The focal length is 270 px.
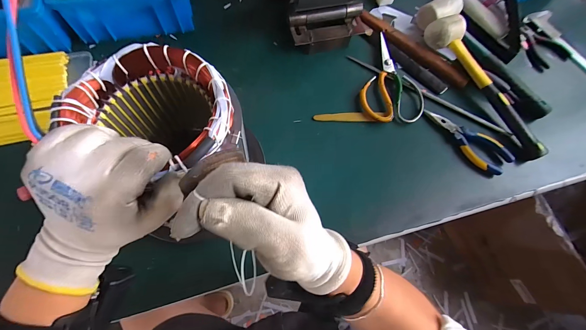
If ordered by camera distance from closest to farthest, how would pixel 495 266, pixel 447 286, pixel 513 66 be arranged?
pixel 513 66
pixel 495 266
pixel 447 286

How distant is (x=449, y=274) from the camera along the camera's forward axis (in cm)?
115.1

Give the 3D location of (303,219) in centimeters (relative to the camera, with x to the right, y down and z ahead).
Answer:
(0.6, 3.4, 16.7)

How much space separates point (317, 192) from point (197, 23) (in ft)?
1.258

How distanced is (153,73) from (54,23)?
29.6cm

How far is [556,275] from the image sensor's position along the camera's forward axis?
2.581 ft

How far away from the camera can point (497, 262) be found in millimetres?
1007

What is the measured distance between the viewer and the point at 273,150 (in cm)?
41.8

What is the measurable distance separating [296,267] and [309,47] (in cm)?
42.9

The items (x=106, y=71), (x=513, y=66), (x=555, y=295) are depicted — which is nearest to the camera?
(x=106, y=71)

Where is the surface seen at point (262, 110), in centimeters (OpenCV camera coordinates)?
(-5.1, -8.9, 44.1)

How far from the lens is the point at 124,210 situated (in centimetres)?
19.6

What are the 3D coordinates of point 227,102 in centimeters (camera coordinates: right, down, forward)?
(-6.0, -5.8, 24.6)

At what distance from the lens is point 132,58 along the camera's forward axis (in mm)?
255

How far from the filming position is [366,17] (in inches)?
20.70

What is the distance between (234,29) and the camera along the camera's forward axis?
499 mm

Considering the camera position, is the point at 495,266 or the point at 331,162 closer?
the point at 331,162

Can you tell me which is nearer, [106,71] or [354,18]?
[106,71]

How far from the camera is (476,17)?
1.723ft

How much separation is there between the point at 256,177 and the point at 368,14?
20.36 inches

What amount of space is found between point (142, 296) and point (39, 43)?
42.7 cm

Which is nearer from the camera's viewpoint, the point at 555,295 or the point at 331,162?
the point at 331,162

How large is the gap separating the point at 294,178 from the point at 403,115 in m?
0.343
